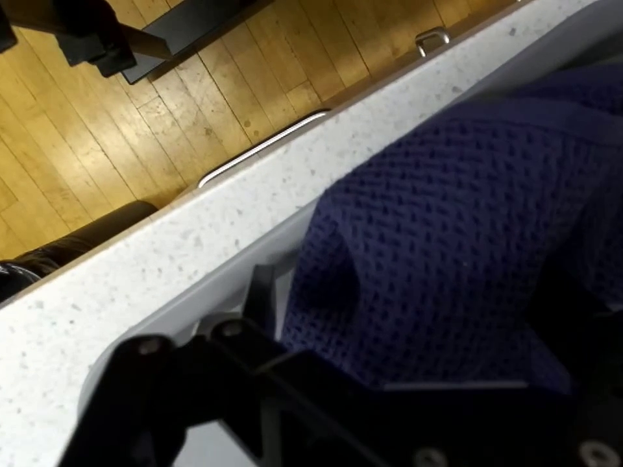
Operator: Is it the spot at [521, 24] or the blue cloth @ [443, 246] that's farther from the camera? Reply in plain English.
Robot: Ranking the spot at [521, 24] and the blue cloth @ [443, 246] by depth, the farther comes out as the spot at [521, 24].
Operator: Report the depth value at the spot at [601, 74]. I need it in metres. Reply in plain English.
Robot: Along the camera's viewing axis, the spot at [601, 74] is 0.143 m out.
Operator: Next: depth of the spot at [52, 104] minus depth of the spot at [14, 403]. I need it in metres. Reply in plain English.
Robot: Compared with the spot at [14, 403], the spot at [52, 104] is farther from the lens by 0.791 m.
Operator: Would you say the spot at [513, 25] is behind the spot at [424, 155], depth-wise, from the camera's view? Reply YES or NO.
Robot: YES
Operator: Camera-to-spot at [267, 300] range, in metres? Reply in plain English.
Robot: The depth of the spot at [267, 300] is 0.133 m.
Operator: need distance the blue cloth @ [443, 246] to the spot at [601, 74]
I need it in metres. Reply in plain English.
Robot: The spot at [601, 74] lies at a distance from the blue cloth @ [443, 246] of about 0.076 m.
Operator: What distance separates the spot at [513, 25] from the spot at [52, 104], in metres? Reply in plain English.
Robot: Taking depth into account, the spot at [513, 25] and the spot at [52, 104] are 1.062 m apart.
